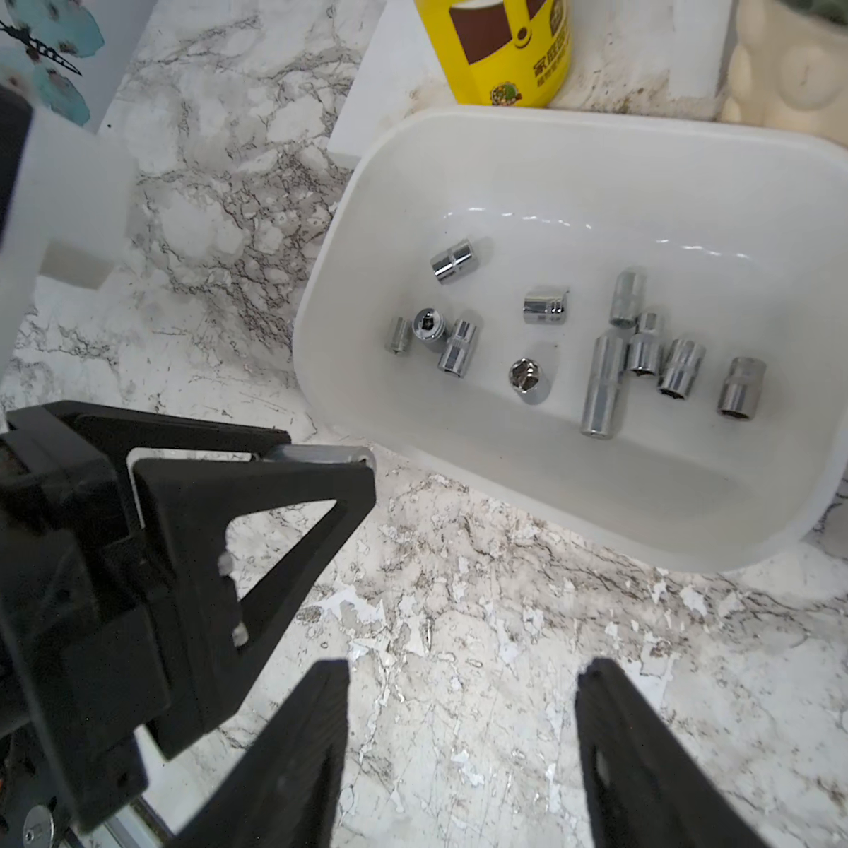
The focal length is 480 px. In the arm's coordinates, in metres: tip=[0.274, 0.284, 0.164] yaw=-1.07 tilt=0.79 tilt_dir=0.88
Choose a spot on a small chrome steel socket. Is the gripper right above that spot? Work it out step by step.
Small chrome steel socket: at (740, 390)
Where the gripper would land: (561, 609)
Error right in the picture ≈ 0.087 m
Error up in the picture ≈ 0.093 m
Picture right, in the arm's axes = (cos(yaw), sin(yaw)) = (cos(-1.07), sin(-1.07)) = (0.480, -0.877)
Picture up, in the arm's axes = (-sin(yaw), cos(yaw)) = (0.877, 0.480)
Move = error right × picture right + error up × picture up = 0.087 × (0.480, -0.877) + 0.093 × (0.877, 0.480) = (0.123, -0.032) m
Goal = tip + move = (0.274, 0.284) + (0.123, -0.032) = (0.397, 0.252) m
Length of the move = √(0.123² + (-0.032)²) = 0.127 m
Lined up (within 0.02 m)? 0.127 ≥ 0.02, so no
